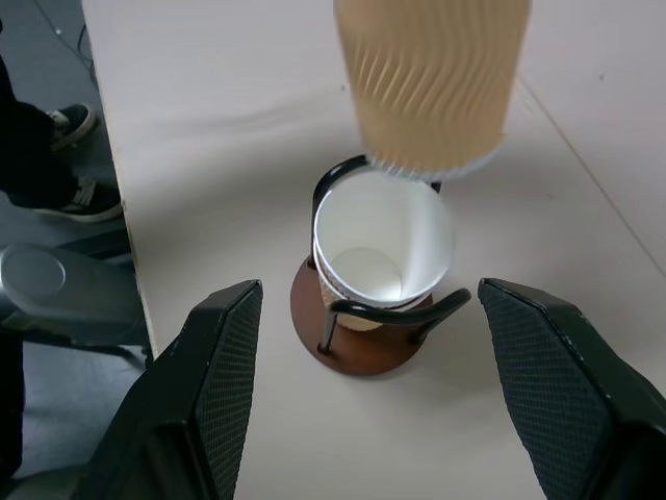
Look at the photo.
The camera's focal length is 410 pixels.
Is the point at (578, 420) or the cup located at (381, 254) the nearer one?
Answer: the point at (578, 420)
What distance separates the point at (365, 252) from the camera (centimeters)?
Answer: about 29.9 cm
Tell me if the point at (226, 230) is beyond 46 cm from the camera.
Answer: no
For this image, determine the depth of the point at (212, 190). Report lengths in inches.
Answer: about 13.6 in
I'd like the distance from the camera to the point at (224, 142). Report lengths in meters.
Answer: about 0.365 m
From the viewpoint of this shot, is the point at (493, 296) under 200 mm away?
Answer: yes
